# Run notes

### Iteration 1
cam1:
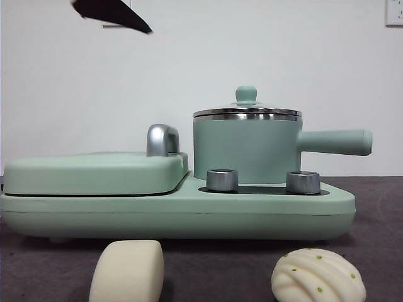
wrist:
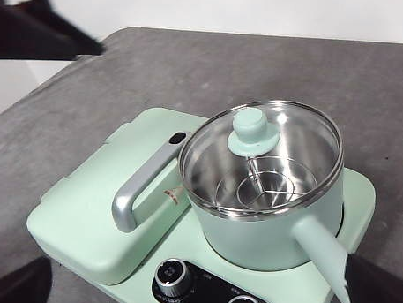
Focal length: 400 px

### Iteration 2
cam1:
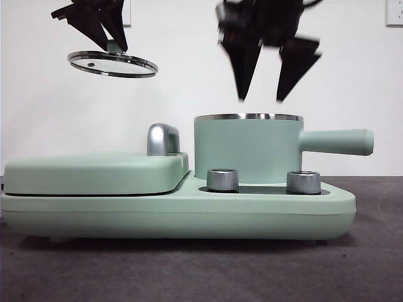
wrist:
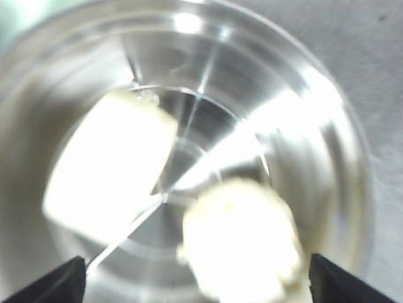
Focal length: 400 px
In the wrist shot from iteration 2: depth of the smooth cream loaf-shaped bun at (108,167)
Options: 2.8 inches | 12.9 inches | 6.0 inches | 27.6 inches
6.0 inches
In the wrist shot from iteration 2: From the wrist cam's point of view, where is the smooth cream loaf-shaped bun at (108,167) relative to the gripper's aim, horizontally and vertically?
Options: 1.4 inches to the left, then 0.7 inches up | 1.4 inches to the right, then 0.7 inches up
1.4 inches to the left, then 0.7 inches up
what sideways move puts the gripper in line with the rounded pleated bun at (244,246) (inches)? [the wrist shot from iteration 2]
0.7 inches to the right
